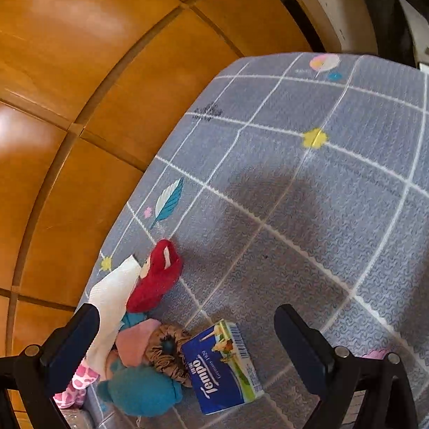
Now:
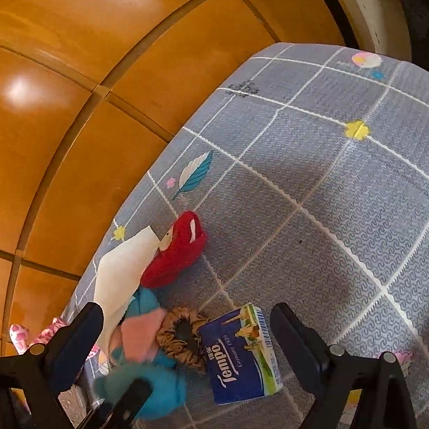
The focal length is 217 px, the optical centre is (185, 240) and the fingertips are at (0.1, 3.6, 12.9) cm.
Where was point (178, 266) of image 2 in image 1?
[158, 290]
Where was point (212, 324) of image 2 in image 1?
[192, 341]
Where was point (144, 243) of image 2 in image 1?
[128, 272]
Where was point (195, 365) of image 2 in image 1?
[181, 378]
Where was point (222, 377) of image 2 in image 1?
[205, 389]
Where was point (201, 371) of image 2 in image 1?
[186, 385]
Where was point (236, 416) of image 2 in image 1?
[225, 424]
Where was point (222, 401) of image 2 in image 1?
[208, 411]
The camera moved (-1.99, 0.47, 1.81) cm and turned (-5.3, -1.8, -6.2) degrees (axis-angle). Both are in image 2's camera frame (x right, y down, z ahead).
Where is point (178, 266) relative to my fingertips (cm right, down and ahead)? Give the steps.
Match in image 1: (158, 290)
Lens distortion: small
Corrected for the turn = (158, 290) rotated by (5.3, 1.8, 6.2) degrees = (161, 266)
Shift in x = 161 − 178 = -17 px
Pixels from centre = 161 − 185 = -24 px
Depth = (focal length × move right − pixels from centre × move ahead) / shift = (217 × (-1.99) − (-24) × 1.81) / (-17) = (-431.83 − (-43.44)) / (-17) = -388.39 / (-17) = 22.8 cm
Right of the camera = (x − centre x) × depth / focal length = (178 − 185) × 22.8 / 217 = -0.7 cm
Down from the camera = (y − centre y) × depth / focal length = (266 − 240) × 22.8 / 217 = 2.7 cm
From the fingertips = (right, down, depth) − fingertips = (-0.7, 2.7, 22.8) − (0.1, 3.6, 12.9) = (-0.8, -0.9, 9.9) cm
Is that point where the fingertips would close? no
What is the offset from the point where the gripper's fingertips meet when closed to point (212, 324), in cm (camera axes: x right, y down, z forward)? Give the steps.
Match in image 1: (192, 341)
Lens distortion: too large to triangulate
Estimated depth ≈ 16.8 cm
Right of the camera ≈ 2.2 cm
Down from the camera ≈ 6.9 cm
From the fingertips = (right, down, depth) − fingertips = (2.2, 6.9, 16.8) − (0.1, 3.6, 12.9) = (2.1, 3.3, 3.9) cm
Is that point where the fingertips would close? no
